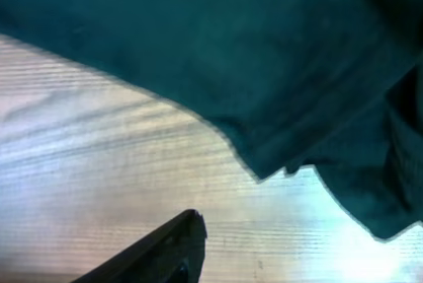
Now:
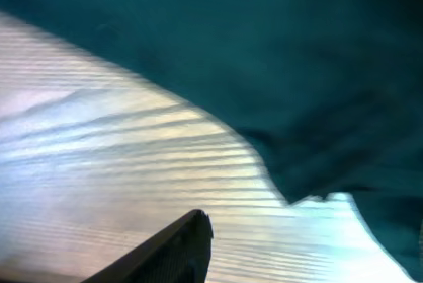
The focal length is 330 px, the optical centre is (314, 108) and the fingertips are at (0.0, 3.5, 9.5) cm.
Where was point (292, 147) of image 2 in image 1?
[259, 129]
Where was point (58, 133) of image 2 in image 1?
[39, 135]
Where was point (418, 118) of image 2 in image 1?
[362, 93]
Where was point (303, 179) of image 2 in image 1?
[269, 157]
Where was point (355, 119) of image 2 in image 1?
[310, 99]
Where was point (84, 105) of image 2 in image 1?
[62, 106]
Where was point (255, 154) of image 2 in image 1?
[226, 139]
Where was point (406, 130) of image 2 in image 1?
[353, 105]
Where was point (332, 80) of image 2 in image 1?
[286, 66]
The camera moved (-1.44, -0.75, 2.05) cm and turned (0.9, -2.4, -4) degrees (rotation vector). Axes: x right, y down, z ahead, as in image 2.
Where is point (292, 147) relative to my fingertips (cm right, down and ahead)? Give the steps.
In image 1: (259, 129)
Lens distortion: small
Corrected for the turn = (259, 129) rotated by (-0.9, 2.4, 4) degrees = (272, 131)
Disparity in x = 272 - 292 = -20 px
Pixels from centre = 272 - 314 = -42 px
Depth = (focal length * move right - pixels from centre * move ahead) / disparity = (330 * (-1.44) - (-42) * 2.05) / (-20) = (-475.2 - (-86.1)) / (-20) = -389.1 / (-20) = 19.5 cm
Right of the camera = (x - centre x) * depth / focal length = (292 - 314) * 19.5 / 330 = -1.3 cm
Down from the camera = (y - centre y) * depth / focal length = (147 - 108) * 19.5 / 330 = 2.3 cm
Offset = (right, down, depth) - fingertips = (-1.3, 2.3, 19.5) - (0.0, 3.5, 9.5) = (-1.3, -1.2, 10.0) cm
Would closing now pinch that exact spot? no
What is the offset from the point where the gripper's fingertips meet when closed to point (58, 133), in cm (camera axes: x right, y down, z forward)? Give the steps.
In image 1: (39, 135)
Lens distortion: small
Corrected for the turn = (39, 135) rotated by (-0.9, 2.4, 4) degrees = (60, 121)
Disparity in y = 121 - 133 = -12 px
Pixels from centre = 121 - 108 = 13 px
Depth = (focal length * move down - pixels from centre * move ahead) / disparity = (330 * (-0.75) - 13 * 2.05) / (-12) = (-247.5 - 26.65) / (-12) = -274.15 / (-12) = 22.8 cm
Right of the camera ≈ -18.0 cm
Down from the camera ≈ 1.8 cm
Offset = (right, down, depth) - fingertips = (-18.0, 1.8, 22.8) - (0.0, 3.5, 9.5) = (-18.0, -1.7, 13.3) cm
Would closing now pinch that exact spot? no
